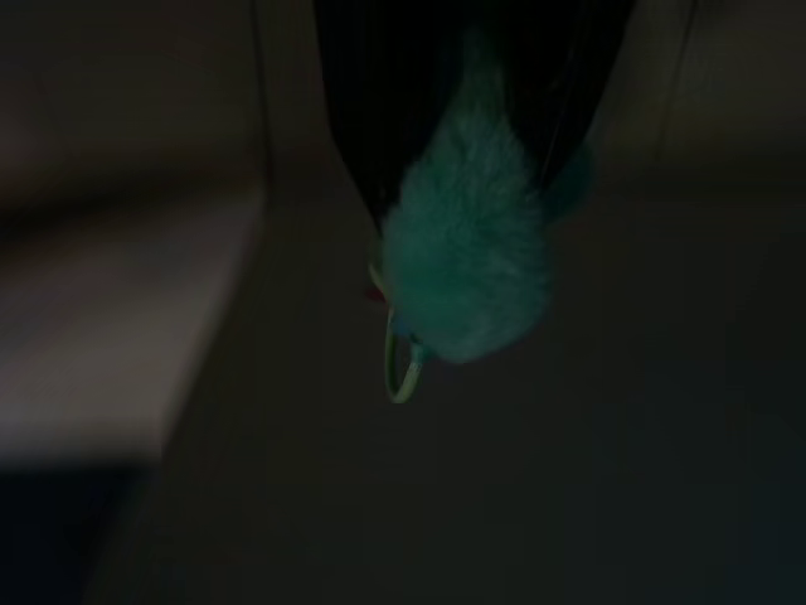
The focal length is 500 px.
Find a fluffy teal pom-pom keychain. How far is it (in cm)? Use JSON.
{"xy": [471, 270], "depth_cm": 7.7}
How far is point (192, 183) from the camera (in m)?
0.801
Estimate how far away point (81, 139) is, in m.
0.784
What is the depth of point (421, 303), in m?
0.083
